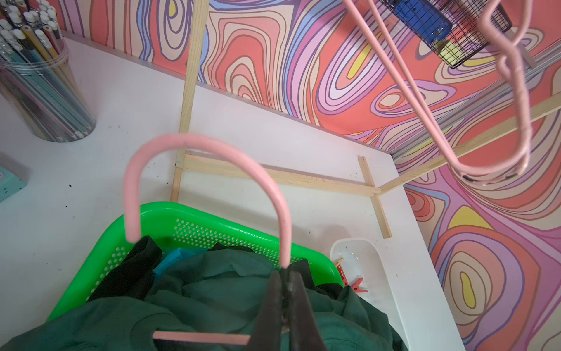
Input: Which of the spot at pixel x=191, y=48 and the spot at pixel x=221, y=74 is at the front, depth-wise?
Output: the spot at pixel x=191, y=48
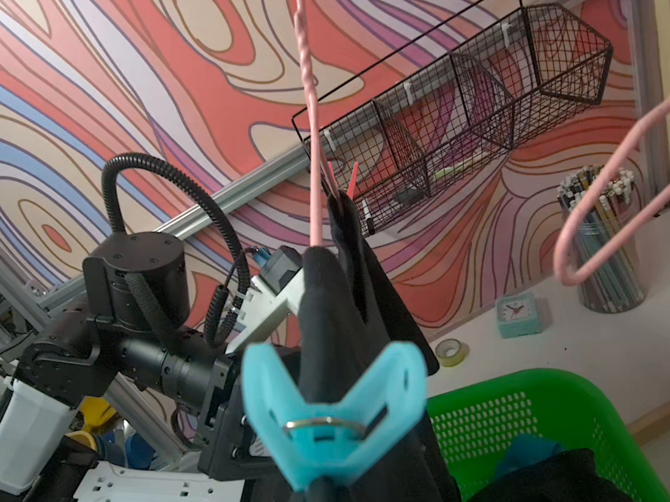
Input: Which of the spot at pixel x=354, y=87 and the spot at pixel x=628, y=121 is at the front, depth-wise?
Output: the spot at pixel x=354, y=87
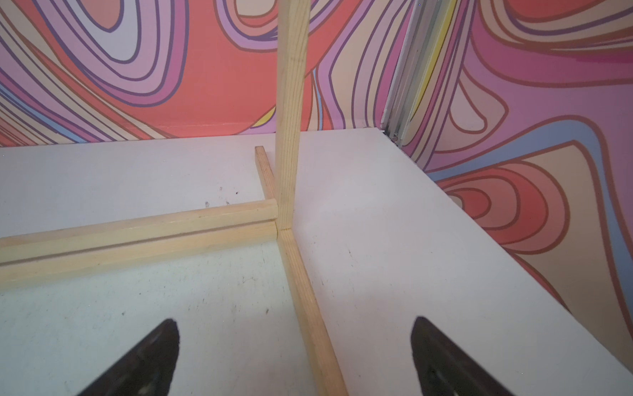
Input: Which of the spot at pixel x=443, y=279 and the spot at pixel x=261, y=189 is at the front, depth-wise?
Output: the spot at pixel x=443, y=279
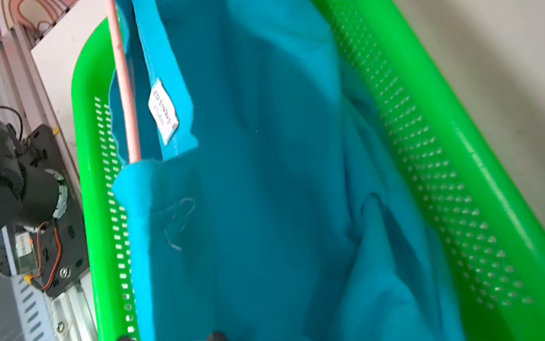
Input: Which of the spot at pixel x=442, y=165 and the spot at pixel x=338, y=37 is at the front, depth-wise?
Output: the spot at pixel x=442, y=165
